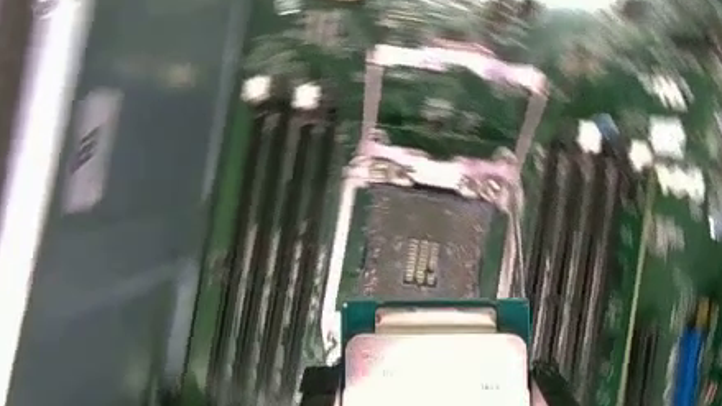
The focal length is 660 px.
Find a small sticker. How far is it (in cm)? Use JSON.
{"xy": [99, 109], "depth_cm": 16.7}
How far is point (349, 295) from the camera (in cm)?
27.1
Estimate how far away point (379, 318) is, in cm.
15.4
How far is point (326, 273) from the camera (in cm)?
27.2
